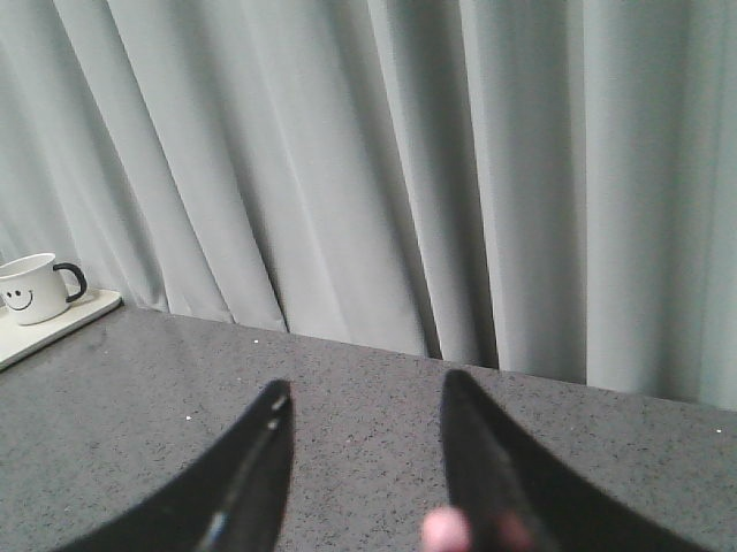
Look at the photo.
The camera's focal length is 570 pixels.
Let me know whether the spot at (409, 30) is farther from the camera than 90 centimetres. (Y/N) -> N
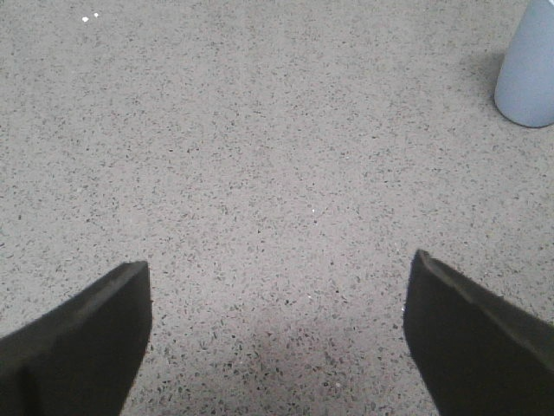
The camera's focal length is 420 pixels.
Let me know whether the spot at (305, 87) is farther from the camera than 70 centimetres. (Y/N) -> N
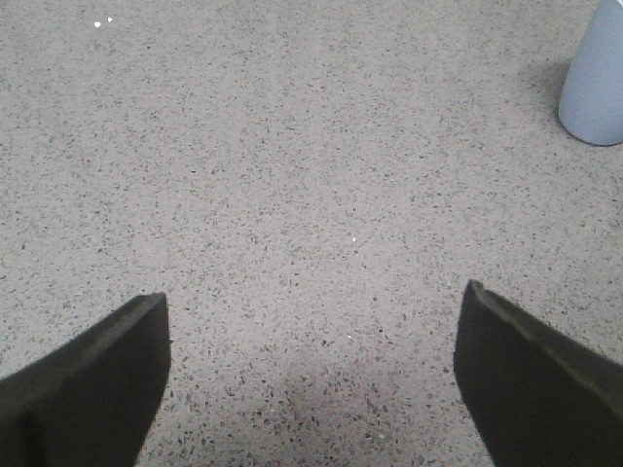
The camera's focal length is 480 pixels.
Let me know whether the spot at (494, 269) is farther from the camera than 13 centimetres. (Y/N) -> Y
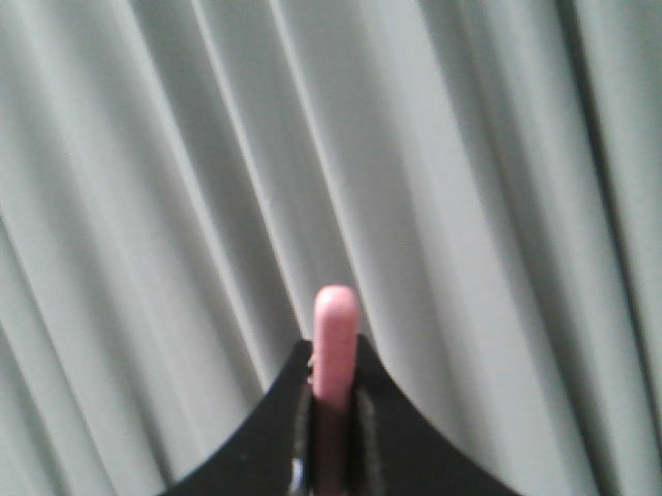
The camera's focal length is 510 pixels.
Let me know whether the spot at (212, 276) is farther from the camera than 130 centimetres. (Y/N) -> N
